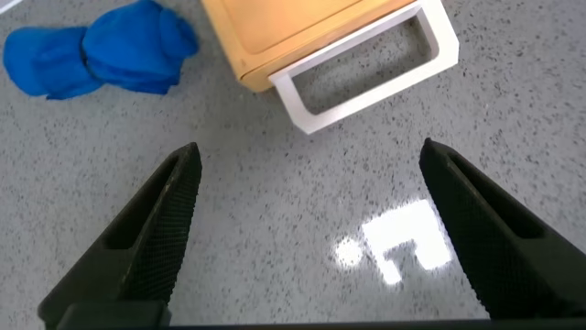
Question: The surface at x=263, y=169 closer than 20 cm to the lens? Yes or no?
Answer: no

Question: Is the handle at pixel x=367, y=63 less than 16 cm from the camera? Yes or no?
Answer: no

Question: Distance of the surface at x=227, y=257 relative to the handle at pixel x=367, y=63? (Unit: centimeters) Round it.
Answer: 24 cm

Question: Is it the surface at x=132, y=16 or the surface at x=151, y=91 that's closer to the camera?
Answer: the surface at x=132, y=16

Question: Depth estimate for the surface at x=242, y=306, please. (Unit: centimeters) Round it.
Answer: 31 cm

